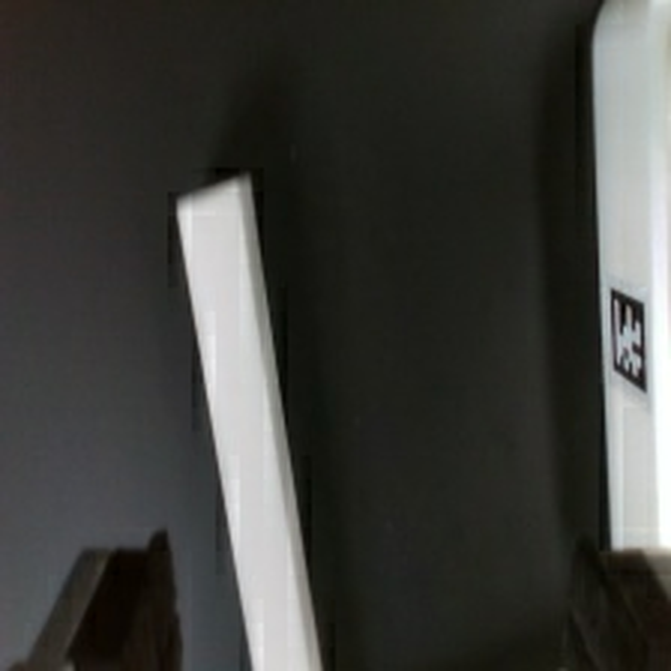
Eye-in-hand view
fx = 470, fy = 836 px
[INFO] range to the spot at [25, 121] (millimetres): 181
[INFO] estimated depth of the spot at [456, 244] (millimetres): 194
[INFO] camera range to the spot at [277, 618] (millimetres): 179
